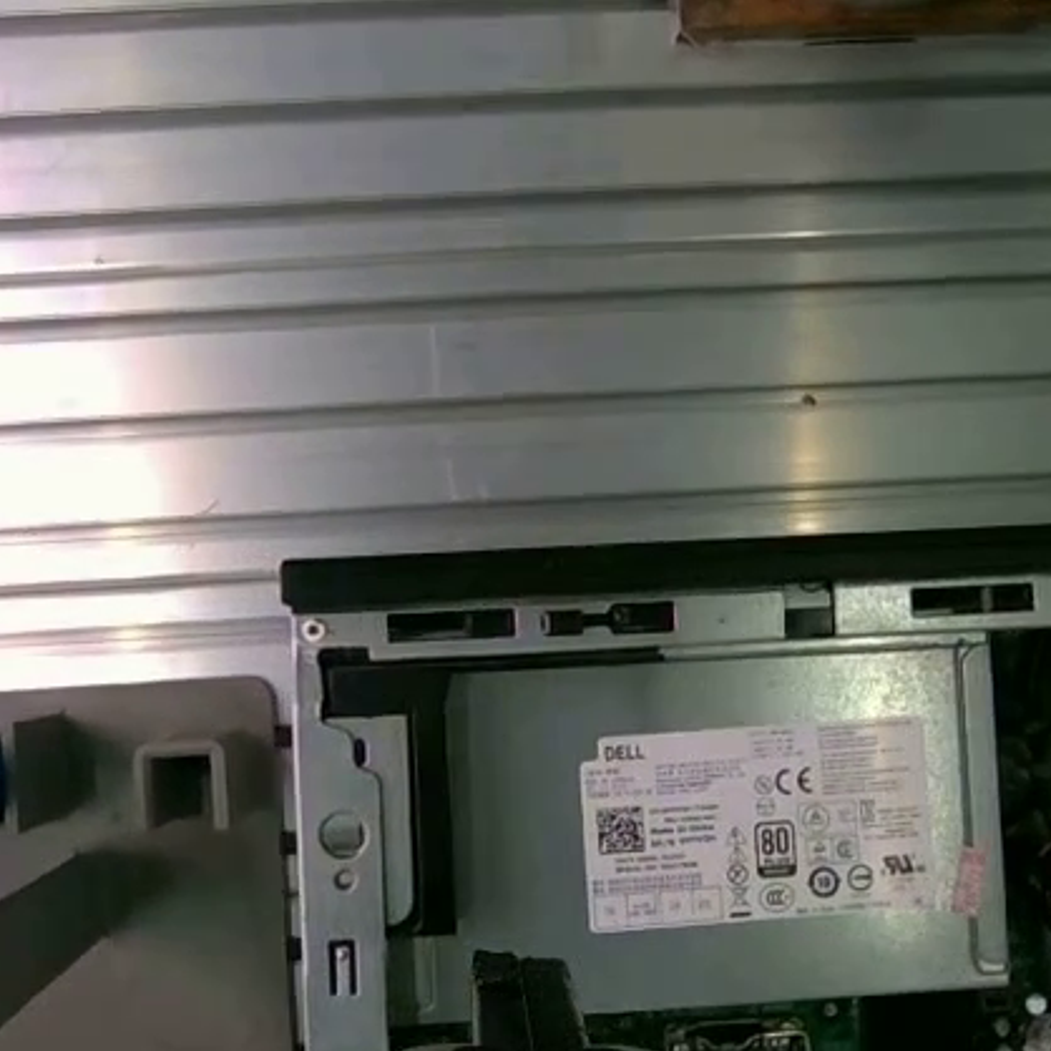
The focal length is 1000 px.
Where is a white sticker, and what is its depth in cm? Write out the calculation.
Pixel: (722, 825)
Edges: (586, 837), (927, 811)
Size in the image = √((927 − 586)² + (837 − 811)²) = 342 px
Physical size ≈ 7.6 cm
Depth = focal length × physical size / size in the image = 1000 × 7.6 / 342 = 22.2 cm
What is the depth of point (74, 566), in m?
0.37
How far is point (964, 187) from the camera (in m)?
0.39
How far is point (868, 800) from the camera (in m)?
0.22
